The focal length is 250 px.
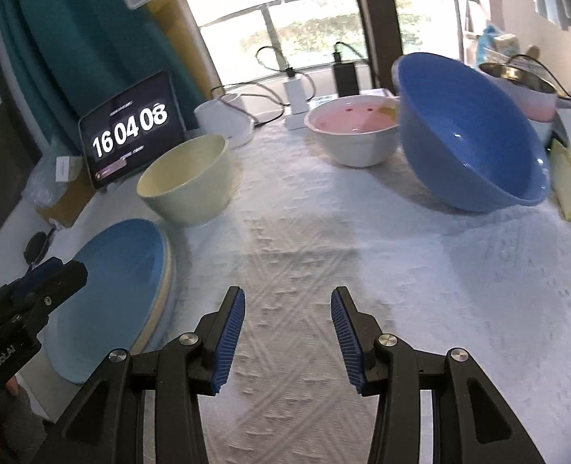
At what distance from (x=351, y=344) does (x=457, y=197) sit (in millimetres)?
142

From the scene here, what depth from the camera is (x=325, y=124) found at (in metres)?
0.288

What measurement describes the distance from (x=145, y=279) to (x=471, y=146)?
1.210 feet

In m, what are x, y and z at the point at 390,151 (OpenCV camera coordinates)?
(0.111, -0.084, 0.236)

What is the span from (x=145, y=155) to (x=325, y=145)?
362mm

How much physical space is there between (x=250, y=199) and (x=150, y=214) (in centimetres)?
16.0

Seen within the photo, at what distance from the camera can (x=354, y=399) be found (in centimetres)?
12.2

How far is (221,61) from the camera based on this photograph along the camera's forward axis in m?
1.604

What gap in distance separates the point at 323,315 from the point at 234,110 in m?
0.362

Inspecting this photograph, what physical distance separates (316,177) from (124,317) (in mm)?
260

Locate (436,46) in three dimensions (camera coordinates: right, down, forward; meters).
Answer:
(1.237, -1.514, 1.324)

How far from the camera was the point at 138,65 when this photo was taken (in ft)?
1.158

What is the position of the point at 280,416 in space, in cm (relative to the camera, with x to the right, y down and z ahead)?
(-0.4, 11.7, 12.6)

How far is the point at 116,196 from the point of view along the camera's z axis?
15.65 inches

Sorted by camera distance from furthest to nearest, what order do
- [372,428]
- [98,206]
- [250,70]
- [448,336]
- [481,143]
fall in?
1. [250,70]
2. [98,206]
3. [481,143]
4. [448,336]
5. [372,428]

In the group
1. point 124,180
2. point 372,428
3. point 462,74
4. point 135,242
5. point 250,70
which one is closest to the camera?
point 372,428

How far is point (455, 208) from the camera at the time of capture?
192 mm

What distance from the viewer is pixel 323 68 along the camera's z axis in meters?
1.612

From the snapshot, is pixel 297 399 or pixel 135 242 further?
pixel 135 242

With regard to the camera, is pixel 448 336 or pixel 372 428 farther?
pixel 448 336

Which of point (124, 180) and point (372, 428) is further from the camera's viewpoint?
point (124, 180)

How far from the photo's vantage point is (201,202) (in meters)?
0.240

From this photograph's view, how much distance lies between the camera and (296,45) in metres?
1.490
